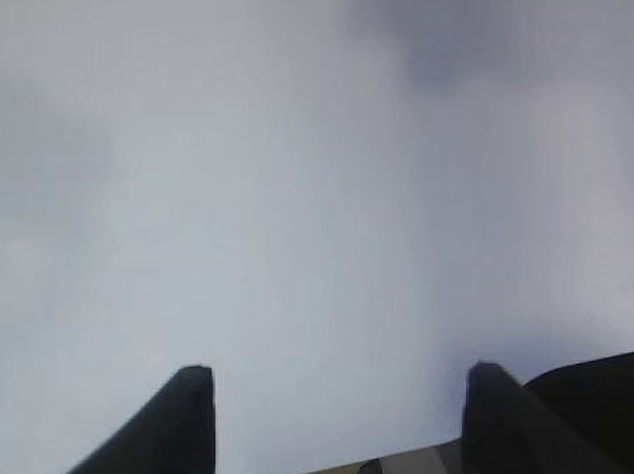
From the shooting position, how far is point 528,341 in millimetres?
326

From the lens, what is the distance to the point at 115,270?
1.043ft

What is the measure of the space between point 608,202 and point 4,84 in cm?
27.7

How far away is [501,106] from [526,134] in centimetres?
1.7

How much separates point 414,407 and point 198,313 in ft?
0.368

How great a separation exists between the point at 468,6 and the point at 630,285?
0.150 meters

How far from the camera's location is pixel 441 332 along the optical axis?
1.065ft

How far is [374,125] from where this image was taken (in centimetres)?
31.2

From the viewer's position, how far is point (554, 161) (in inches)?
12.46

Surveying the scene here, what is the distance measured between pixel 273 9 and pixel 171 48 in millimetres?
48

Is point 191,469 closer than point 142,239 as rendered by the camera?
Yes

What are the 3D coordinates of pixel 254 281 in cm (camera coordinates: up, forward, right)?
(-2.1, 32.0, -2.9)

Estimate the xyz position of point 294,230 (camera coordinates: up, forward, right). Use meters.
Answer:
(0.003, 0.317, -0.010)

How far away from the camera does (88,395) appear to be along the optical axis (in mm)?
325

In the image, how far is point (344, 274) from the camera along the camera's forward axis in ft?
1.051

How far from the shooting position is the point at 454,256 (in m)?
0.321

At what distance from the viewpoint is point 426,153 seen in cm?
31.4

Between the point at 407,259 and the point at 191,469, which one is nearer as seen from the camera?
the point at 191,469

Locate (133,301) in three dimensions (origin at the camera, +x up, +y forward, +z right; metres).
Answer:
(-0.030, 0.320, -0.085)

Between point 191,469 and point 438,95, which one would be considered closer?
point 191,469

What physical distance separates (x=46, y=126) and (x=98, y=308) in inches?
3.35
